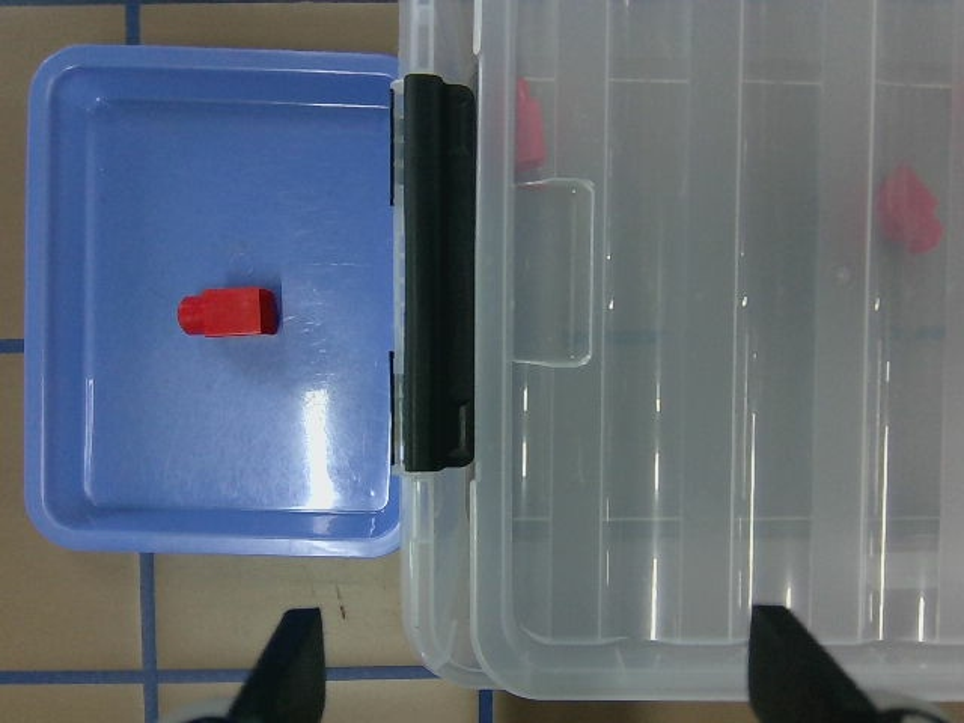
Query: For alignment with the blue tray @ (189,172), how much vertical motion in the tool frame does the gripper need?
A. 0.155 m up
B. 0.155 m down
Result: A
Query: So how far away from us is the blue tray in this picture?
A. 0.261 m
B. 0.481 m
Result: B
Query: The blue tray - right of the hand or not?
A. Yes
B. No
Result: B
